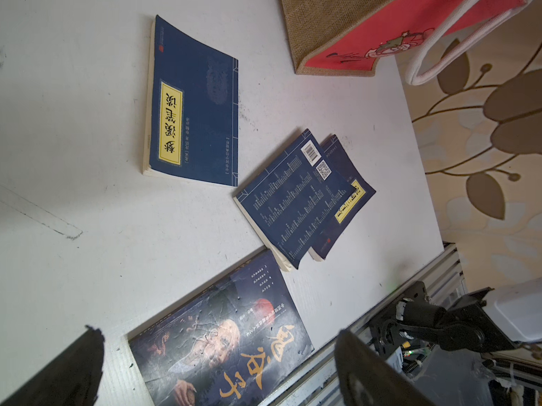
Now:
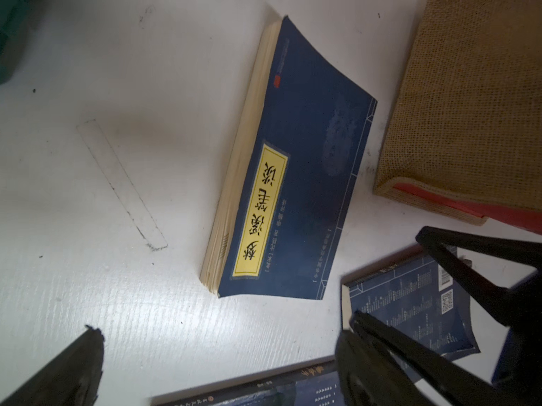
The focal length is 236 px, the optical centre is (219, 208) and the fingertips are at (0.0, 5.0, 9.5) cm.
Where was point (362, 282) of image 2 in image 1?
[245, 188]
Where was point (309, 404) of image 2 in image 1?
[250, 287]
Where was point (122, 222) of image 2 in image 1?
[41, 231]
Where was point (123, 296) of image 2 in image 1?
[67, 277]
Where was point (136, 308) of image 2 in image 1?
[81, 281]
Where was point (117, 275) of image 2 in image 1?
[55, 265]
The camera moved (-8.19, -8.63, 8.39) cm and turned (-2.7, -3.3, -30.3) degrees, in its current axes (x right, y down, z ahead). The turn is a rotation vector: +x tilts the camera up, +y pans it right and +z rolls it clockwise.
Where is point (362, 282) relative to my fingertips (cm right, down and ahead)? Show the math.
Same point in image 1: (245, 188)
Lens distortion: small
Without the rotation = (245, 188) rotated by (2.7, 3.3, 30.3) degrees = (268, 197)
Parallax in x = 268 − 362 = -94 px
Pixels from centre = 268 − 219 = 49 px
Depth = (focal length × move right − pixels from centre × move ahead) / parallax = (236 × (-8.19) − 49 × 8.39) / (-94) = (-1932.84 − 411.11) / (-94) = -2343.95 / (-94) = 24.9 cm
Right of the camera ≈ 15.1 cm
Down from the camera ≈ 7.3 cm
From the fingertips = (right, down, depth) − fingertips = (15.1, 7.3, 24.9) − (0.0, 5.0, 9.5) = (15.1, 2.3, 15.4) cm
Would closing now pinch that exact spot? no
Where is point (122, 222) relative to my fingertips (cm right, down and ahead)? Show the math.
Same point in image 1: (41, 231)
Lens distortion: small
Without the rotation = (41, 231) rotated by (2.7, 3.3, 30.3) degrees = (75, 133)
Parallax in y = 133 − 222 = -89 px
Pixels from centre = 133 − 208 = -75 px
Depth = (focal length × move down − pixels from centre × move ahead) / parallax = (236 × (-8.63) − (-75) × 8.39) / (-89) = (-2036.68 − (-629.25)) / (-89) = -1407.43 / (-89) = 15.8 cm
Right of the camera = (x − centre x) × depth / focal length = (122 − 219) × 15.8 / 236 = -6.5 cm
Down from the camera = (y − centre y) × depth / focal length = (222 − 208) × 15.8 / 236 = 0.9 cm
From the fingertips = (right, down, depth) − fingertips = (-6.5, 0.9, 15.8) − (0.0, 5.0, 9.5) = (-6.5, -4.1, 6.3) cm
Would closing now pinch that exact spot? no
